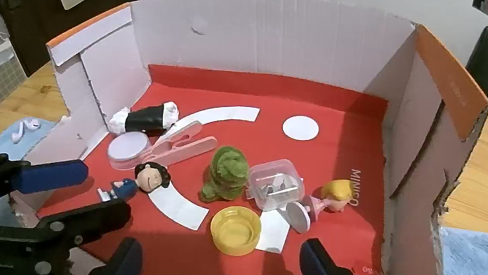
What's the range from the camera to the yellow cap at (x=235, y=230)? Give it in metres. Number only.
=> 0.16
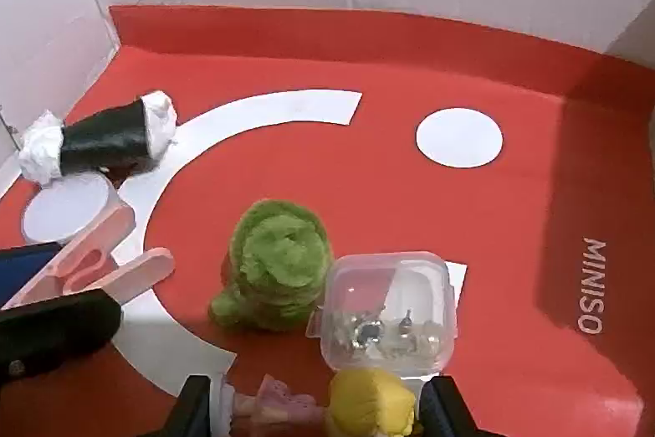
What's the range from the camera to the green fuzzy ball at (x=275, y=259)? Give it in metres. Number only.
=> 0.13
